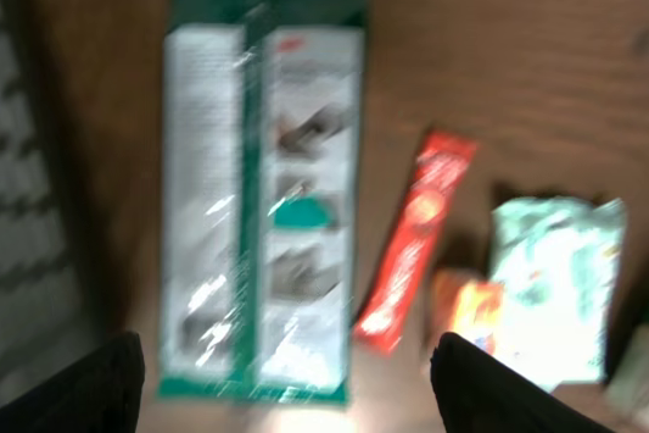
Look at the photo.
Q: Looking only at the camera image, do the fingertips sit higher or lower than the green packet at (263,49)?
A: Lower.
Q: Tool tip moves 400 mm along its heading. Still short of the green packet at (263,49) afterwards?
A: No.
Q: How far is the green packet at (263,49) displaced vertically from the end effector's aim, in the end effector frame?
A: Up 55 mm.
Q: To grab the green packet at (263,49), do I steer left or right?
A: Left.
